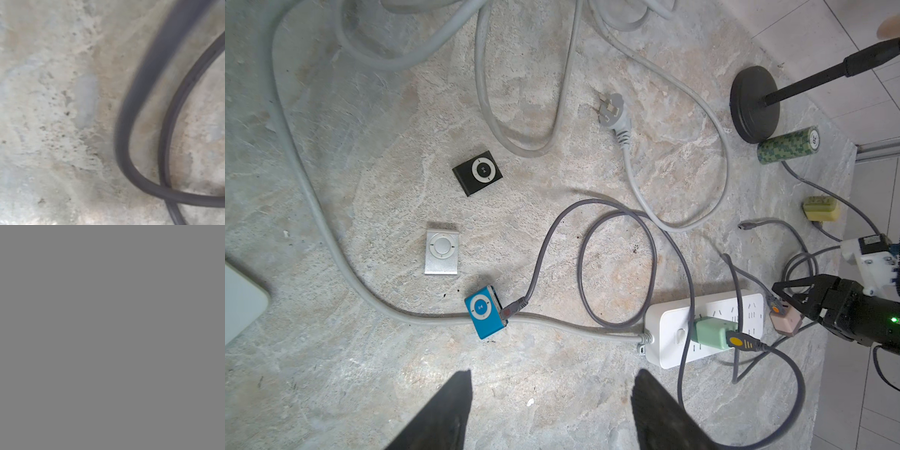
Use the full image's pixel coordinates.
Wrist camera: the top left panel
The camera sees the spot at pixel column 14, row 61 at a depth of 3.5 in.
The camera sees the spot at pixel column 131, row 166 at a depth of 3.9 in.
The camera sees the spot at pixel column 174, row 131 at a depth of 3.8 in.
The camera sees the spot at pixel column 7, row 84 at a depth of 3.6 in.
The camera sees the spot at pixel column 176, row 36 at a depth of 3.5 in.
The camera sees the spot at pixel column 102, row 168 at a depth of 3.9 in.
